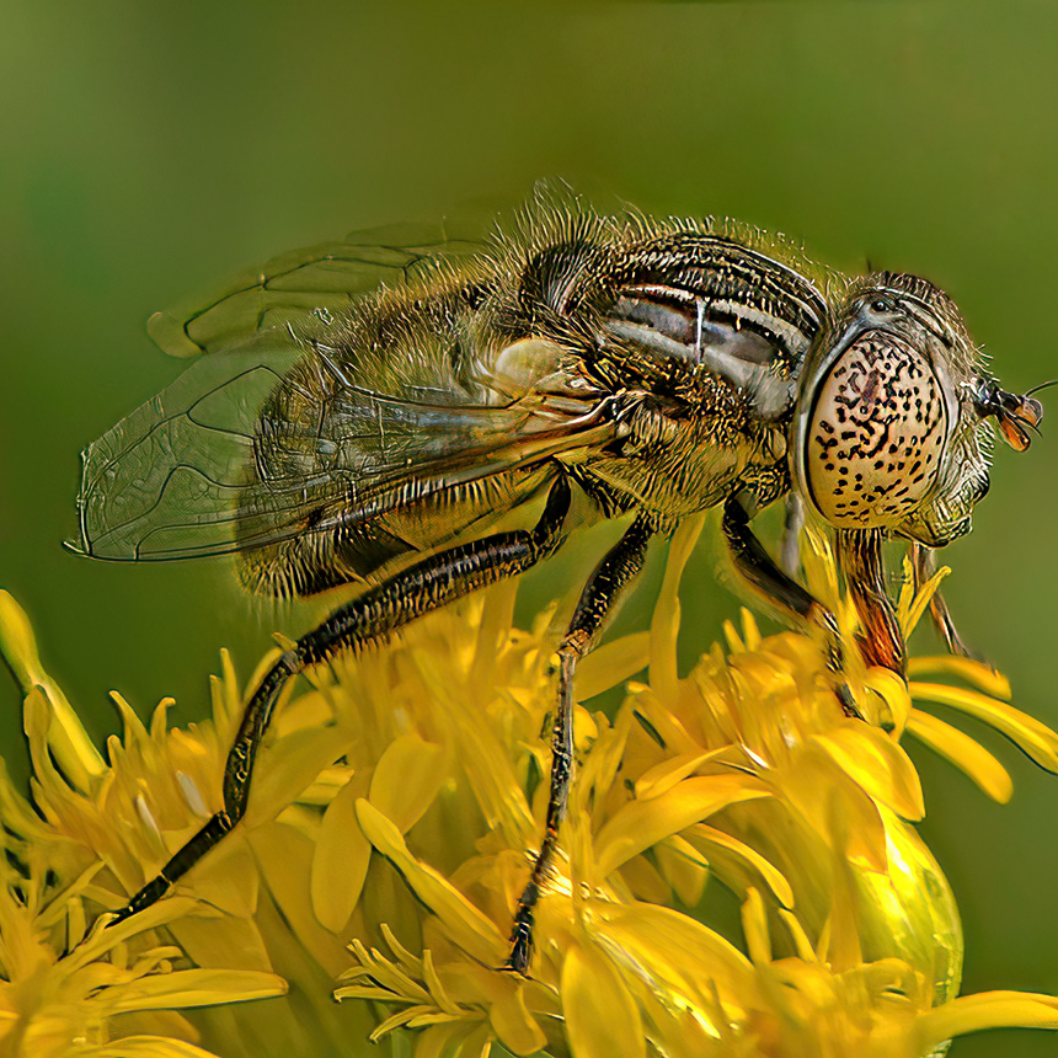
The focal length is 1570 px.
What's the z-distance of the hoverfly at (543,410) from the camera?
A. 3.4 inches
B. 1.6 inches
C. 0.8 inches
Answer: C
